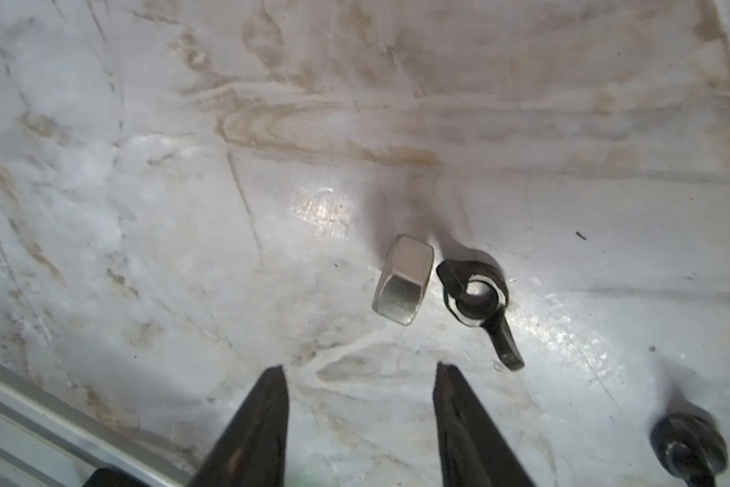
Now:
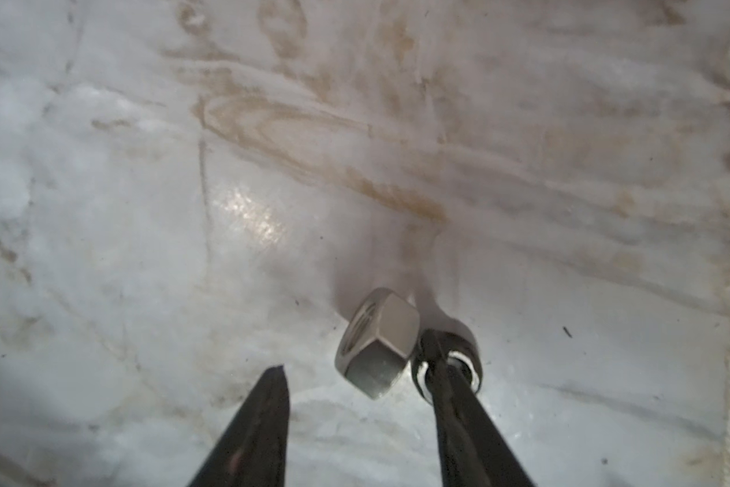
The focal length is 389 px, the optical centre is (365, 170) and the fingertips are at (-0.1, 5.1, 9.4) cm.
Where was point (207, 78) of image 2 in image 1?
[219, 102]
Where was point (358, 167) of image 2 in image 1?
[355, 138]
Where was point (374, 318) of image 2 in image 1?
[391, 259]
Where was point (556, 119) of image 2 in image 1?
[516, 45]
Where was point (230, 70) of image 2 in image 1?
[234, 90]
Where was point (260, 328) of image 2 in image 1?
[313, 293]
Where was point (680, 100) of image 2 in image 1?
out of view
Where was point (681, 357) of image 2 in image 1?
[704, 234]
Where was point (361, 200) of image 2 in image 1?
[364, 166]
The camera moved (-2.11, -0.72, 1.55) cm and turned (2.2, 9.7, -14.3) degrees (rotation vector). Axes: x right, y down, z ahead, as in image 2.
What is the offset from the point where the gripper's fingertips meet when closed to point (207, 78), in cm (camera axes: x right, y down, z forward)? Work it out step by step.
In image 1: (219, 102)
Lens distortion: small
With the camera's turn undone = (219, 102) rotated by (-2.2, -9.7, 14.3) degrees = (162, 68)
Parallax in x = 162 − 207 = -45 px
Pixels from centre = 162 − 365 = -203 px
Depth = (focal length × move right − pixels from centre × move ahead) / parallax = (389 × (-2.11) − (-203) × 1.55) / (-45) = (-820.79 − (-314.65)) / (-45) = -506.14 / (-45) = 11.2 cm
Right of the camera ≈ -4.6 cm
Down from the camera ≈ -2.5 cm
Offset = (right, down, depth) − fingertips = (-4.6, -2.5, 11.2) − (-0.1, 5.1, 9.4) = (-4.5, -7.6, 1.8) cm
Between the fingers? no
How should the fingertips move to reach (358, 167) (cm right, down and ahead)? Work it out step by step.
In image 1: (355, 138)
Lens distortion: small
With the camera's turn undone = (355, 138) rotated by (-2.2, -9.7, 14.3) degrees = (296, 143)
Parallax in x = 296 − 358 = -62 px
Pixels from centre = 296 − 365 = -69 px
Depth = (focal length × move right − pixels from centre × move ahead) / parallax = (389 × (-2.11) − (-69) × 1.55) / (-62) = (-820.79 − (-106.95)) / (-62) = -713.84 / (-62) = 11.5 cm
Right of the camera = (x − centre x) × depth / focal length = (358 − 365) × 11.5 / 389 = -0.2 cm
Down from the camera = (y − centre y) × depth / focal length = (167 − 170) × 11.5 / 389 = -0.1 cm
Offset = (right, down, depth) − fingertips = (-0.2, -0.1, 11.5) − (-0.1, 5.1, 9.4) = (-0.1, -5.2, 2.1) cm
Between the fingers? no
